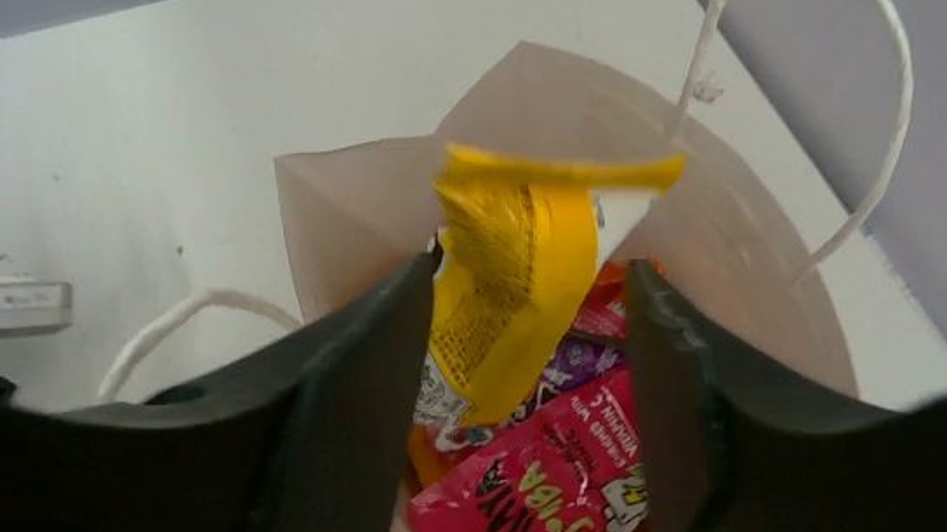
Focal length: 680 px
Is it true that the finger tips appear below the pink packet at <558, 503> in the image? No
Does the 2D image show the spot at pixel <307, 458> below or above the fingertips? Below
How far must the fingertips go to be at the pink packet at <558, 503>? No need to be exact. About 15 centimetres
